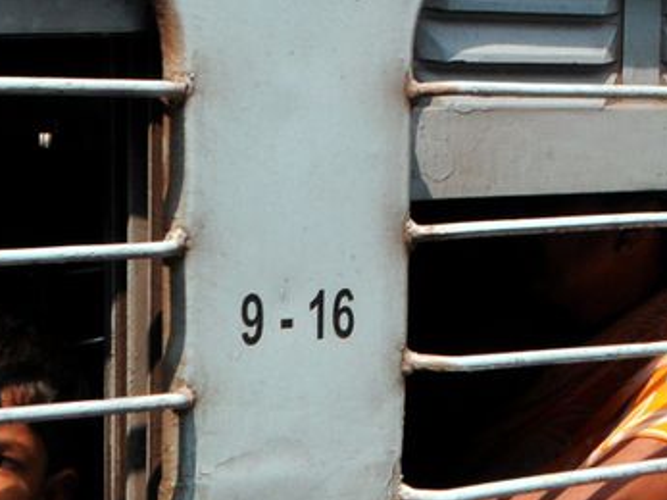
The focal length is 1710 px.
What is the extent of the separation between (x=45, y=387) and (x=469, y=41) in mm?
686

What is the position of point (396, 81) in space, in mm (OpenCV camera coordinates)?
(74, -199, 2076)

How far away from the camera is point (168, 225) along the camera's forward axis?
1.93m

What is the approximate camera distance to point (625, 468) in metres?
2.29

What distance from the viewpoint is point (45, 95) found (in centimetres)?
176

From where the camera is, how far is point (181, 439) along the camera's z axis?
1938 mm

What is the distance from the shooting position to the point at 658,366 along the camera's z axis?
8.31ft

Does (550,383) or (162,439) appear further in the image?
(550,383)

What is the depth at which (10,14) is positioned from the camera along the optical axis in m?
1.83

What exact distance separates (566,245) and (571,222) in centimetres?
51

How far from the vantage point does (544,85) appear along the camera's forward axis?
2.20 metres

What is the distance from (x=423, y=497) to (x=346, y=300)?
0.27m

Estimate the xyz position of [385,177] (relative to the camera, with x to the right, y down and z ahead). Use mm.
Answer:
(60, -85, 2073)

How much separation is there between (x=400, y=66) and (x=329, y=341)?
339 mm

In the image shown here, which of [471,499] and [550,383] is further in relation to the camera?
[550,383]

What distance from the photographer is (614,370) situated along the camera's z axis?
2616mm

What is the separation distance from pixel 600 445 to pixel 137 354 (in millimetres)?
835

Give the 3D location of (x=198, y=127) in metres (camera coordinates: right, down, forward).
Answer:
(-0.15, -0.14, 1.91)

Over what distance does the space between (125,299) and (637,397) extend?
35.6 inches

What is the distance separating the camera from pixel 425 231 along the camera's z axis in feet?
6.84
